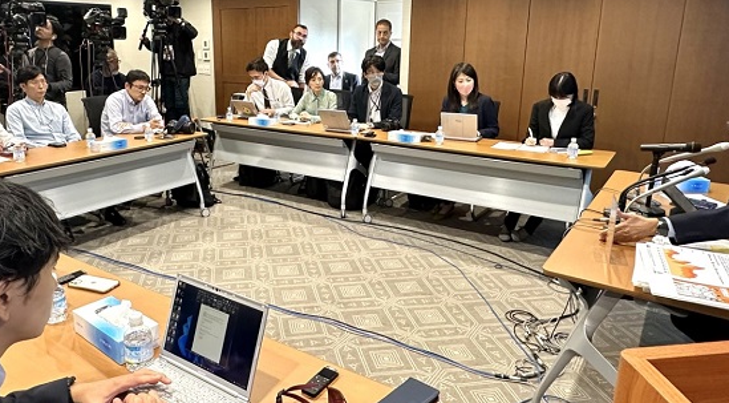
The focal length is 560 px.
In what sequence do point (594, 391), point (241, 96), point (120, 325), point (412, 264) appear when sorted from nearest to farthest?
point (120, 325), point (594, 391), point (412, 264), point (241, 96)

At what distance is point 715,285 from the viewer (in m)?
1.92

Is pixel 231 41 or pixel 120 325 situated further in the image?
pixel 231 41

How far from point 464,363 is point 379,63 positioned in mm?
3529

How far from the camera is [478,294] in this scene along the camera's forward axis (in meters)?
3.59

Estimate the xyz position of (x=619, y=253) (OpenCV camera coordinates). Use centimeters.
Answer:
(101, 21, 233)

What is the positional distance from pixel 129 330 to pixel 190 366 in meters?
0.20

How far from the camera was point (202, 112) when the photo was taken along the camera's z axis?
915 centimetres

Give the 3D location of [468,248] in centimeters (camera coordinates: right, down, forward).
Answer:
(79, 37, 443)

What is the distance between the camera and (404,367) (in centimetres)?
269

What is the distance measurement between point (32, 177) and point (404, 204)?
333cm

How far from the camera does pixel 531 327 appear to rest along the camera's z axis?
3.18m

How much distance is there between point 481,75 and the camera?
255 inches

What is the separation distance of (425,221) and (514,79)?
2.19 m

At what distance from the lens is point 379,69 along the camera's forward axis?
560 centimetres

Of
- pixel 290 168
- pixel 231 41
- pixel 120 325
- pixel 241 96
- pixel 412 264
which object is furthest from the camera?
pixel 231 41

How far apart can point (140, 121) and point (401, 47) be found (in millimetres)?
3448

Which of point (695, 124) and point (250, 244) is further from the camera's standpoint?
point (695, 124)

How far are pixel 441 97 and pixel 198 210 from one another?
10.6ft

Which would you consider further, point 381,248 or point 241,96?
point 241,96

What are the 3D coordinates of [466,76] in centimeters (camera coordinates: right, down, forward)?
(87, -108, 505)

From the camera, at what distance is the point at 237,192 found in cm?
586

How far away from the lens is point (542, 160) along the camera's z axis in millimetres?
4073
